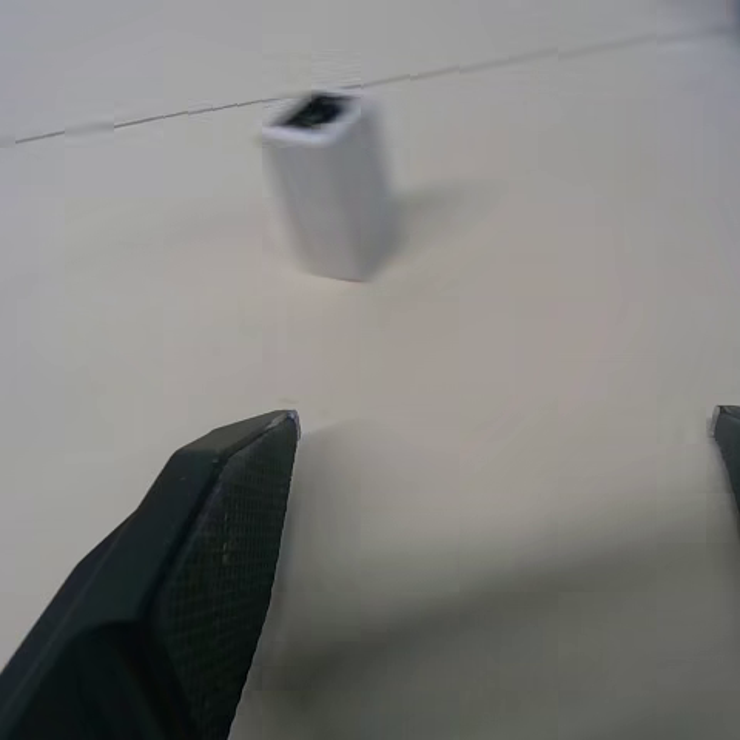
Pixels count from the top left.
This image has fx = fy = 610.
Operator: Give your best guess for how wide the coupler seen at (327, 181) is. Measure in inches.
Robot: 0.9 inches wide.
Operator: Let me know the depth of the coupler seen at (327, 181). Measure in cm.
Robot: Somewhere near 11.6 centimeters.
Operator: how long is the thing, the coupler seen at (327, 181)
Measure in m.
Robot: 0.038 meters end to end.
